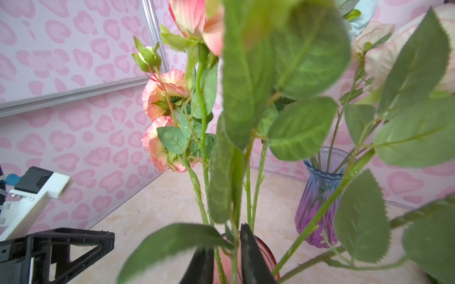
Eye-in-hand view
Does the TCP fall short of the purple vase after 10 cm along its heading? Yes or no?
yes

In image terms, is the purple vase left of the end effector? Yes or no?
no

